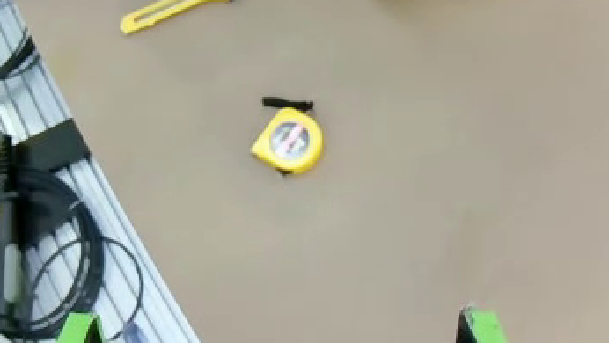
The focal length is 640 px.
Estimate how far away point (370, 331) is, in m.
0.565
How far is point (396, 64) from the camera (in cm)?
65.4
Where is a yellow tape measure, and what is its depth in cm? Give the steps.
Pixel: (287, 145)
Endpoints: (264, 129), (322, 144)
Span in pixels = sqrt((322 - 264)^2 + (144 - 129)^2) = 60 px
Physical span ≈ 5.9 cm
Distance from the camera = focal length * physical span / span in pixels = 640 * 5.9 / 60 = 62.9 cm
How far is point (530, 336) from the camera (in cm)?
54.0
